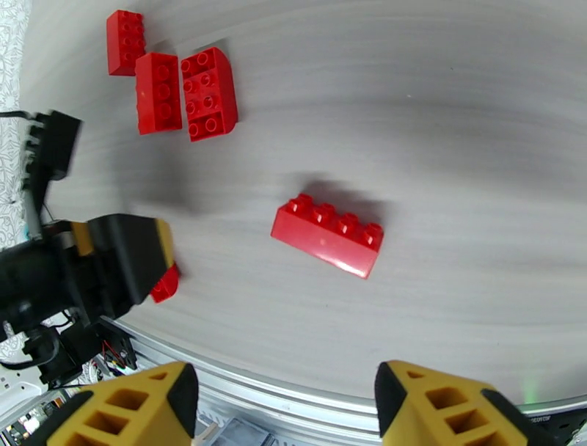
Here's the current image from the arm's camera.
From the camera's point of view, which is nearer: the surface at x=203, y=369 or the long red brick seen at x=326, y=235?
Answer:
That's the long red brick seen at x=326, y=235.
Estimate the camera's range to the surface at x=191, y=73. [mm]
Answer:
191 millimetres from the camera.
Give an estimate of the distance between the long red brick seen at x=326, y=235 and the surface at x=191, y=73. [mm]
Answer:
About 146 millimetres apart.
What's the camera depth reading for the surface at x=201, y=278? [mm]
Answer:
That's 265 millimetres.
